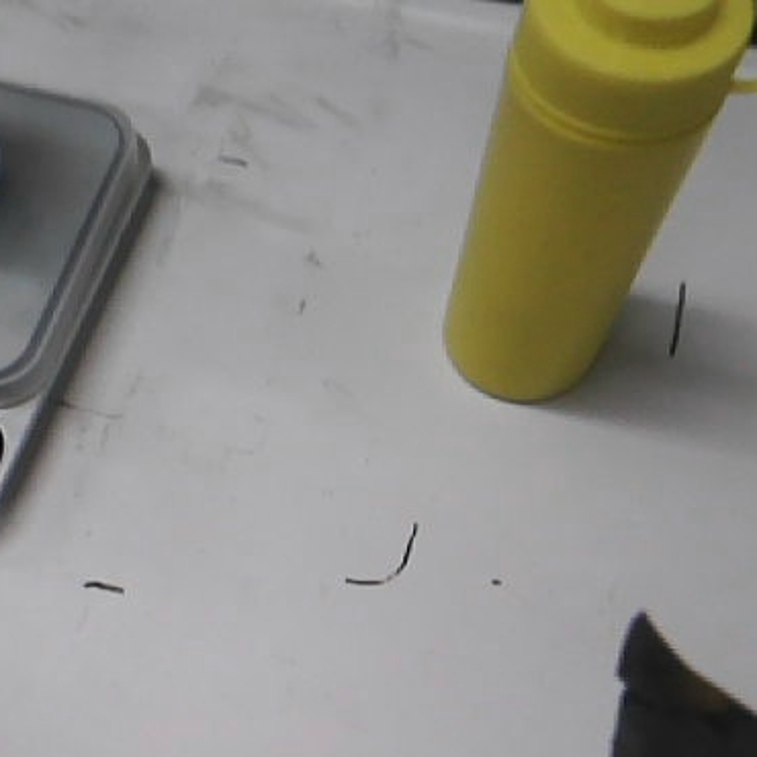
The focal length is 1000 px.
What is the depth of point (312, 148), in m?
0.475
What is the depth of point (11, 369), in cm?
38.1
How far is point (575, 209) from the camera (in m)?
0.306
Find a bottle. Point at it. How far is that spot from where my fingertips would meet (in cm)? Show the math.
Where the fingertips would meet: pixel (290, 743), depth ≈ 11.7 cm
Bottle: pixel (618, 82), depth ≈ 26.7 cm
Forward = object depth - fingertip depth = 26.7 - 11.7 = 15.0 cm
Right of the fingertips ≈ 9.0 cm
Down from the fingertips ≈ -13.3 cm
Total distance = sqrt(forward^2 + right^2 + down^2) = sqrt(15.0^2 + 9.0^2 + (-13.3)^2) = 22.0 cm
